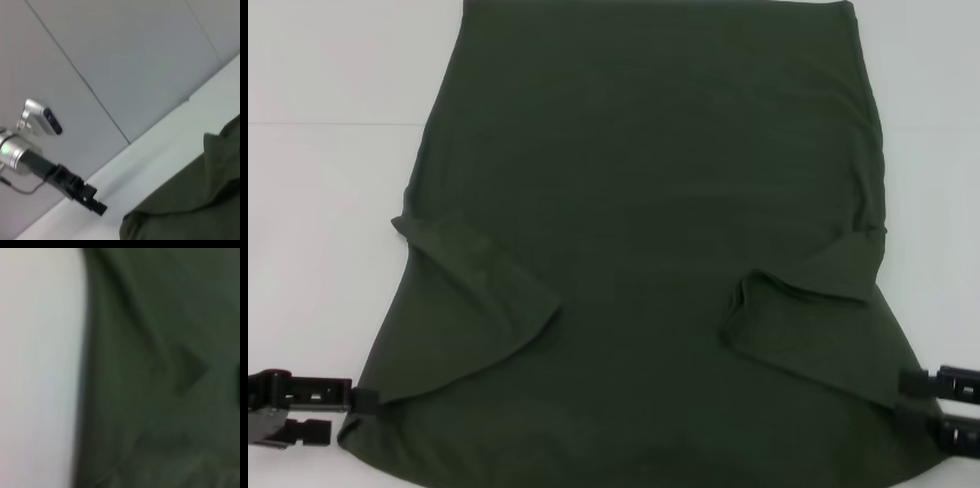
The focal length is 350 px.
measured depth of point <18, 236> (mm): 860
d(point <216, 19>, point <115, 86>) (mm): 384
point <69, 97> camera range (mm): 924
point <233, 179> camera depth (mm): 476
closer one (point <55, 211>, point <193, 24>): point <55, 211>
